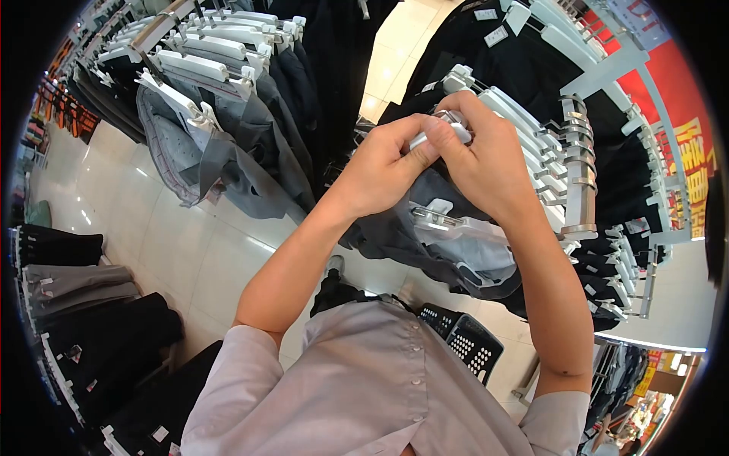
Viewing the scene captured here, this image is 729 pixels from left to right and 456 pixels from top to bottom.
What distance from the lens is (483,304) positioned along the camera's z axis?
4.773 feet

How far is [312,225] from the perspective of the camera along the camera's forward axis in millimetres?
216

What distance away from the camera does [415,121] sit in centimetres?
19.0

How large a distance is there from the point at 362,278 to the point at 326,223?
1.33 metres

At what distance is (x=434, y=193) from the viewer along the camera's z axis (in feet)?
0.74

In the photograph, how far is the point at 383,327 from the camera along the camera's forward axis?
364 mm

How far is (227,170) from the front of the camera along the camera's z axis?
35.4 cm

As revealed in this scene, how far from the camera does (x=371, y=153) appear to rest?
18.7 cm

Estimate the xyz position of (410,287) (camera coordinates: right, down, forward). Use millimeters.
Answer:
(274, 360, 1400)

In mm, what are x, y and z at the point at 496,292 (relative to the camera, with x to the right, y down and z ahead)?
(250, 122, 387)

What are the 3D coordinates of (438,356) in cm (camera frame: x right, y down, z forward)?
(10.6, 18.6, 29.3)

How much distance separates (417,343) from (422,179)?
25.3 cm

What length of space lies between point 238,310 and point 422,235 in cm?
31.9

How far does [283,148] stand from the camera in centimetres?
36.6

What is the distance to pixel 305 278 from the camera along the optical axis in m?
0.24
